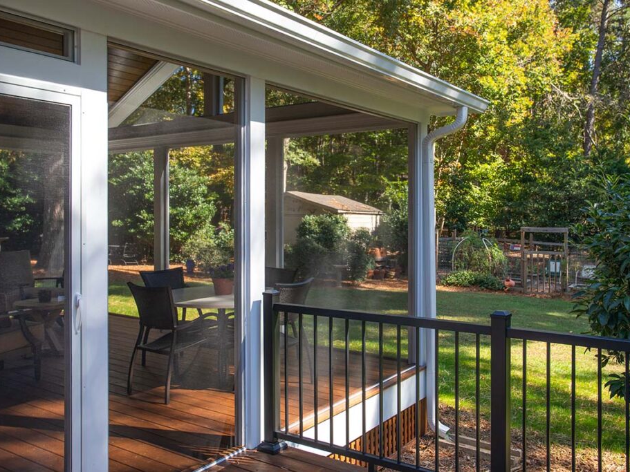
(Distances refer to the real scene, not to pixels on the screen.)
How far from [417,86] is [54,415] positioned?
3023mm

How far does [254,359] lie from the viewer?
3251 millimetres

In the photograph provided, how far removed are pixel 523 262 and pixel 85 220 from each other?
10.5 m

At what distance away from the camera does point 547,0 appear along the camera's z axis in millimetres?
14672

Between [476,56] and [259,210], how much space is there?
10226 millimetres

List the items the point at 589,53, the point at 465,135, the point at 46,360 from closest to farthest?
the point at 46,360, the point at 465,135, the point at 589,53

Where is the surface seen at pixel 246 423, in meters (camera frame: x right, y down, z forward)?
(-0.38, 1.05, 3.23)

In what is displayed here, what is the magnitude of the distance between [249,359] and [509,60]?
462 inches

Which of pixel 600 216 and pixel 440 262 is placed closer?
pixel 600 216

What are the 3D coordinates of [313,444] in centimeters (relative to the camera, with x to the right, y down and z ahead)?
(-1, 109, 304)

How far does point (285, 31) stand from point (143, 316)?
1519 millimetres

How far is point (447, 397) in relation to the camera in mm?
6321

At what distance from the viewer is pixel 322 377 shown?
403cm

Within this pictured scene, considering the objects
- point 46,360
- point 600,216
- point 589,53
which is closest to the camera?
point 46,360

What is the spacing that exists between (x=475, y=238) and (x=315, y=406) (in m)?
9.98

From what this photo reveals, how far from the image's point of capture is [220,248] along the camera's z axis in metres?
3.13

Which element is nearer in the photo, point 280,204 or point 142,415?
point 142,415

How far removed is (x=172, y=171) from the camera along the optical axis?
2.79 m

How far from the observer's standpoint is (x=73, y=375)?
7.62 feet

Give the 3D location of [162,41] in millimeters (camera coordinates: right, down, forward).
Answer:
(-707, -903, 2685)

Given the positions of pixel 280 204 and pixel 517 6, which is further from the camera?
pixel 517 6

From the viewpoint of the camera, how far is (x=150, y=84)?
264 cm

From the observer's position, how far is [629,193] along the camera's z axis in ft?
11.5
